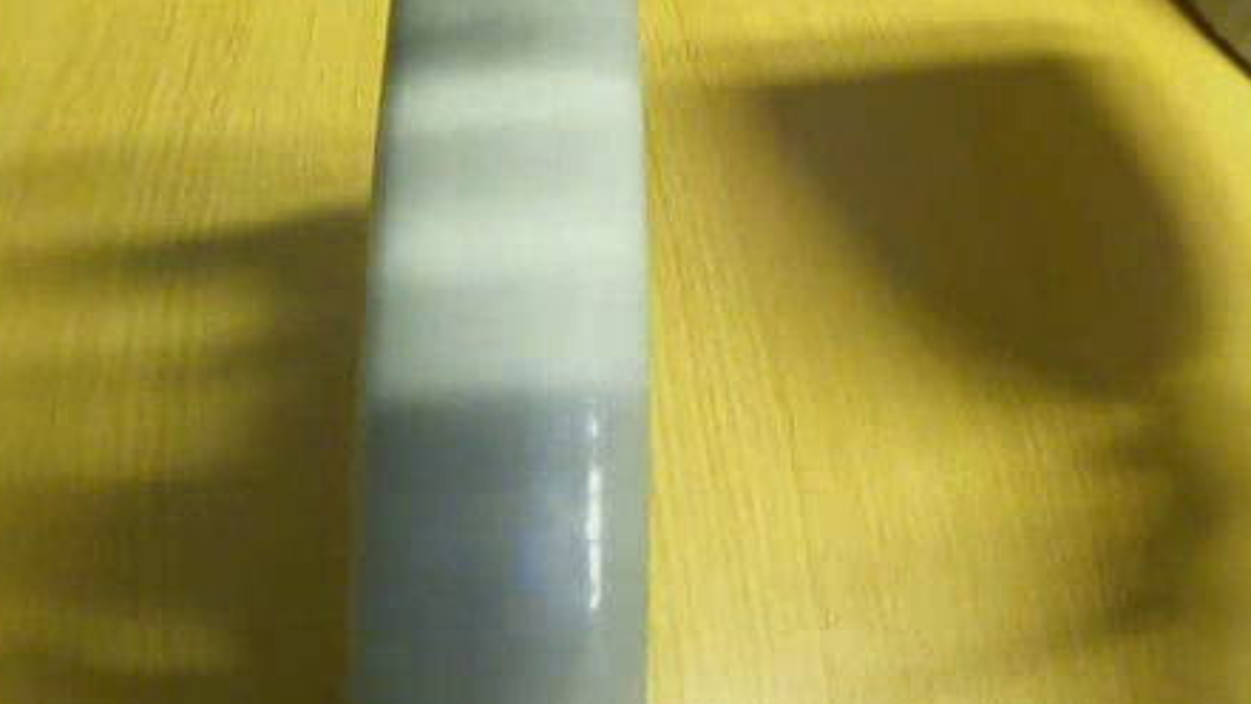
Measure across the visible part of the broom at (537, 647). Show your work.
Real span ~ 3.5 cm
Edge pixels: (351, 645), (646, 649)
Span in the image = sqrt((646 - 351)**2 + (649 - 645)**2) = 295 px
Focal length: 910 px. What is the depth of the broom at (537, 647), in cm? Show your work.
Distance from the camera = focal length * real span / span in the image = 910 * 3.5 / 295 = 10.8 cm
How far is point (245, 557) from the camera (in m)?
0.188
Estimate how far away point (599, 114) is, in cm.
12.1
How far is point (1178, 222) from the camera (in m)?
0.251
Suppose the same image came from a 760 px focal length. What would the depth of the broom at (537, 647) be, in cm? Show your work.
Distance from the camera = focal length * real span / span in the image = 760 * 3.5 / 295 = 9.0 cm
